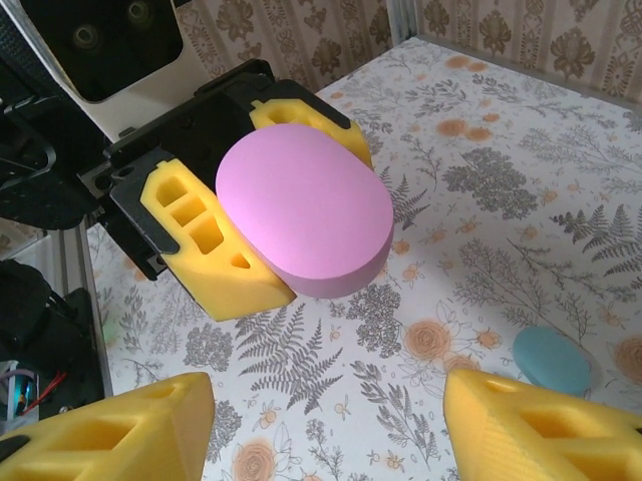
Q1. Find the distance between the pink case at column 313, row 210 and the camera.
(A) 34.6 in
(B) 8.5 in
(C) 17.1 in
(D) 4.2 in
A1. (D)

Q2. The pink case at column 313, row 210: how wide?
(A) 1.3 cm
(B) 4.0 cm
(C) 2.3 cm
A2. (B)

